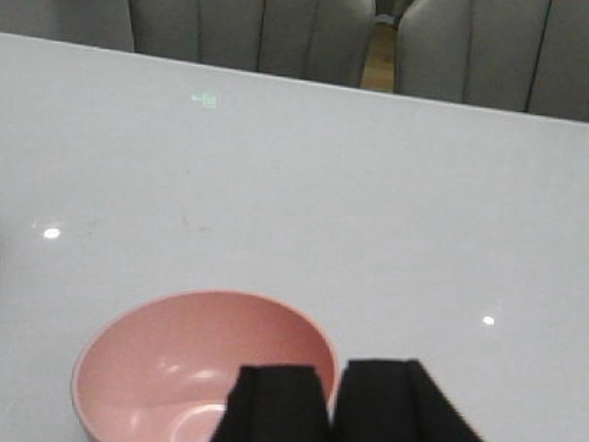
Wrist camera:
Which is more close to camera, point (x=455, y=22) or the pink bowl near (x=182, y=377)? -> the pink bowl near (x=182, y=377)
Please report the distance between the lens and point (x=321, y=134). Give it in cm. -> 78.1 cm
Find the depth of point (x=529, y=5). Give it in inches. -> 48.0 in
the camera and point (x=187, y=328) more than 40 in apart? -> no
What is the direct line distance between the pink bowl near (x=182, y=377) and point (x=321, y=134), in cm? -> 42.5 cm
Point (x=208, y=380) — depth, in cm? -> 41.2 cm
